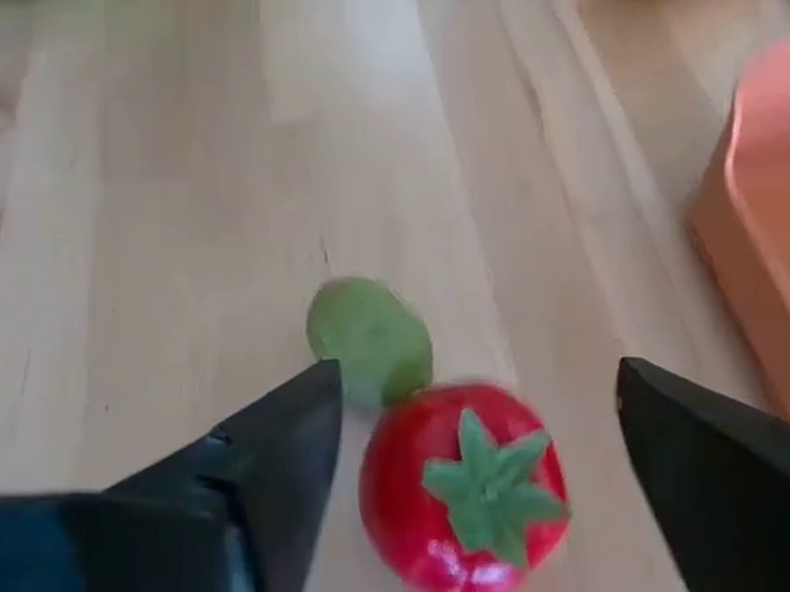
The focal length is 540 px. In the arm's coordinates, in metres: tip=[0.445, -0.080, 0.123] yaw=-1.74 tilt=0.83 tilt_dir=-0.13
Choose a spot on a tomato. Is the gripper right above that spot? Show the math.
Tomato: at (464, 482)
Going straight down, the gripper lands at: (473, 445)
Offset right in the picture ~ -0.002 m
Offset up in the picture ~ -0.011 m
Picture right, in the arm's axes = (cos(yaw), sin(yaw)) = (cos(-1.74), sin(-1.74)) = (-0.168, -0.986)
Picture up, in the arm's axes = (-sin(yaw), cos(yaw)) = (0.986, -0.168)
Move = offset right * picture right + offset up * picture up = -0.002 * (-0.168, -0.986) + (-0.011) * (0.986, -0.168) = (-0.011, 0.004) m
Target = tip + move = (0.445, -0.080) + (-0.011, 0.004) = (0.434, -0.076) m
Length of the move = sqrt((-0.011)**2 + 0.004**2) = 0.012 m
Lined up (within 0.02 m)? 0.012 < 0.02, so yes
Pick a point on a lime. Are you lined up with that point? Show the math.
Lime: at (374, 339)
Going straight down, the gripper lands at: (473, 445)
Offset right in the picture ~ -0.035 m
Offset up in the picture ~ 0.045 m
Picture right, in the arm's axes = (cos(yaw), sin(yaw)) = (cos(-1.74), sin(-1.74)) = (-0.168, -0.986)
Picture up, in the arm's axes = (-sin(yaw), cos(yaw)) = (0.986, -0.168)
Move = offset right * picture right + offset up * picture up = -0.035 * (-0.168, -0.986) + 0.045 * (0.986, -0.168) = (0.050, 0.027) m
Target = tip + move = (0.445, -0.080) + (0.050, 0.027) = (0.495, -0.053) m
Length of the move = sqrt(0.050**2 + 0.027**2) = 0.057 m
Lined up (within 0.02 m)? 0.057 >= 0.02, so no
